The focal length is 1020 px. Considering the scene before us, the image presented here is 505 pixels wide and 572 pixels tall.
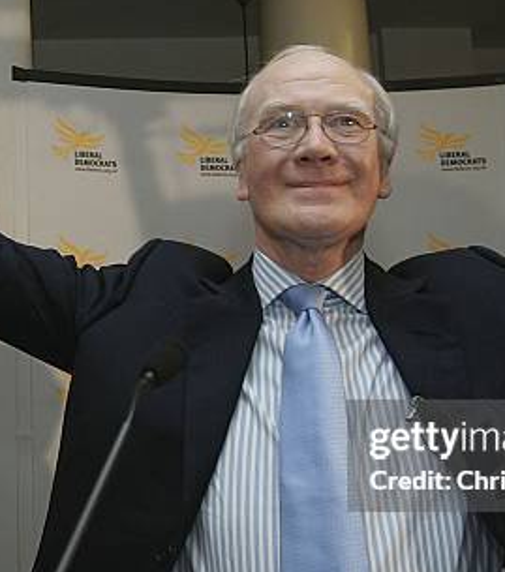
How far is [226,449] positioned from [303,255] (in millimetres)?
287

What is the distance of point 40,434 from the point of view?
2387mm

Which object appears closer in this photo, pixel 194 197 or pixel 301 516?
pixel 301 516

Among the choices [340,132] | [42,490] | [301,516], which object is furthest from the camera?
[42,490]

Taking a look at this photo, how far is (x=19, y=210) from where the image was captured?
247 cm

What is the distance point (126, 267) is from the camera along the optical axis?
1339 mm

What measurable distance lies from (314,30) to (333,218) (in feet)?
8.05

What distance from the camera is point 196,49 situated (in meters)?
4.49

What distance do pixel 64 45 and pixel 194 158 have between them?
7.09 ft

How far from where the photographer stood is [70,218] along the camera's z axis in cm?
248

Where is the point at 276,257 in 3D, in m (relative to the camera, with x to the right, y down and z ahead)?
(0.03, -0.04, 1.35)

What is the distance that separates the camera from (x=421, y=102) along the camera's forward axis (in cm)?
263

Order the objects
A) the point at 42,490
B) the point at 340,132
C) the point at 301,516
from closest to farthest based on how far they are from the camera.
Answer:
the point at 301,516 → the point at 340,132 → the point at 42,490

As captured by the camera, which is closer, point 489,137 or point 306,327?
point 306,327

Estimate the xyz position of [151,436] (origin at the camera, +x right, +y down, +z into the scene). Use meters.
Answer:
(-0.11, 0.17, 1.16)

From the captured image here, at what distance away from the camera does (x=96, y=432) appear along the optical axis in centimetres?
119

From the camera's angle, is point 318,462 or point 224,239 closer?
point 318,462

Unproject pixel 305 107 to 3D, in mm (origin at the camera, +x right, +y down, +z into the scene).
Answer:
(69, -234, 1334)

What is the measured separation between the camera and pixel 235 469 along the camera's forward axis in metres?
1.16

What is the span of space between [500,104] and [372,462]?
1.70 meters

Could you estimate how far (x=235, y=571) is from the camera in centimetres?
112

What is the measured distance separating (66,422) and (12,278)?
19 centimetres

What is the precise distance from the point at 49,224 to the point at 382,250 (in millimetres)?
815
